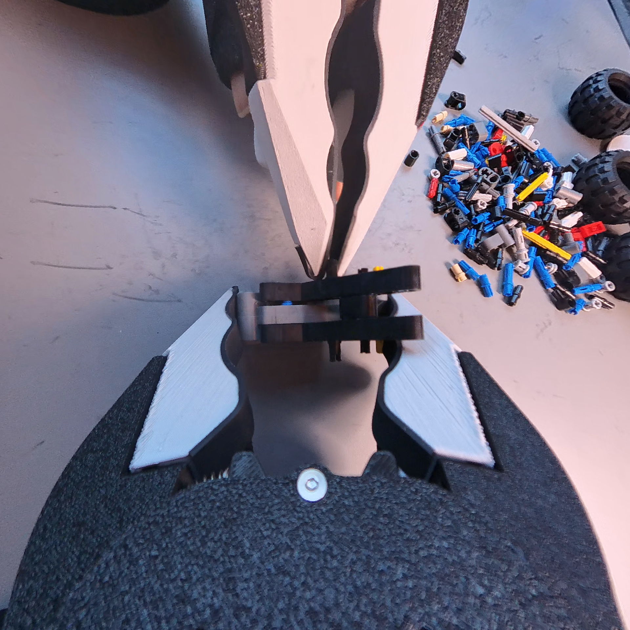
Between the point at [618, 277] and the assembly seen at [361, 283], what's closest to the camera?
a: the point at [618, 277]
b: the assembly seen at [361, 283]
b

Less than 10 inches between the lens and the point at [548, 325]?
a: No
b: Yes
b

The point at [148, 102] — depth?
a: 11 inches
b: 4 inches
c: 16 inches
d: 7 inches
d

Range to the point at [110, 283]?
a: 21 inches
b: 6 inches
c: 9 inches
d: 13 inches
b

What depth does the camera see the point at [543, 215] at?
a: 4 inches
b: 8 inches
b

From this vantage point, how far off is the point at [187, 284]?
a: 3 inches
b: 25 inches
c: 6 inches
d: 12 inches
c

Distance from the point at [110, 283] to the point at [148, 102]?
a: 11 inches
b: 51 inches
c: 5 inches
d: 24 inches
c

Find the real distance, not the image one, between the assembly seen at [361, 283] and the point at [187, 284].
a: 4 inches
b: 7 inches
a

